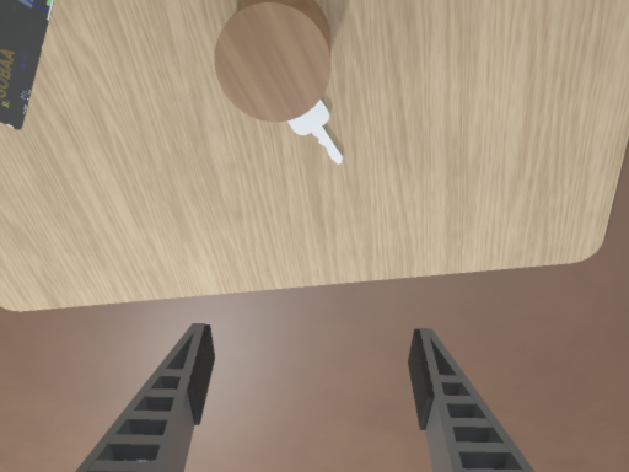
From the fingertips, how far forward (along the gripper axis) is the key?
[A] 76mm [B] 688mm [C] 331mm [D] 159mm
[D] 159mm
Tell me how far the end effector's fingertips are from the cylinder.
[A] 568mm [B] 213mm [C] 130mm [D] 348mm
[C] 130mm
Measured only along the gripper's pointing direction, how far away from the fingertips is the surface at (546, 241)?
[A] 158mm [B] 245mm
[A] 158mm
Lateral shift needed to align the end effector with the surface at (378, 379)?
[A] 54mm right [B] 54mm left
[A] 54mm right
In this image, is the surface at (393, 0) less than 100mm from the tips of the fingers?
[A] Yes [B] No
[B] No
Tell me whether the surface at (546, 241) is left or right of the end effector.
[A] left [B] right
[B] right
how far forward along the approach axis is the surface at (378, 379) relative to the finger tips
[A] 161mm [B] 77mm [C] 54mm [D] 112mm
[A] 161mm
